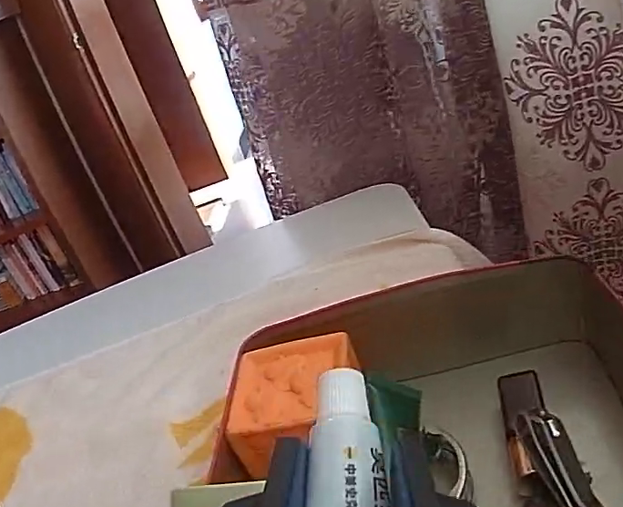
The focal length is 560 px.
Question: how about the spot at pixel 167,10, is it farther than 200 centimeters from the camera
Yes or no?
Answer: Yes.

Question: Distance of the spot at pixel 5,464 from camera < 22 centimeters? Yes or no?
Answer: No.

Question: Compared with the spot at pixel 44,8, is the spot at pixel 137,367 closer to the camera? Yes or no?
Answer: Yes.

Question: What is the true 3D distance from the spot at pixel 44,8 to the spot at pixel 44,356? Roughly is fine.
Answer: 116 centimeters.

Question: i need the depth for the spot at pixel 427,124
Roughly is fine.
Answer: 48 centimeters.

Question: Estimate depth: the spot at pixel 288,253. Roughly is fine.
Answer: 48 centimeters.

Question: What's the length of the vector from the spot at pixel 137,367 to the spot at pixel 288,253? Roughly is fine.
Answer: 16 centimeters.

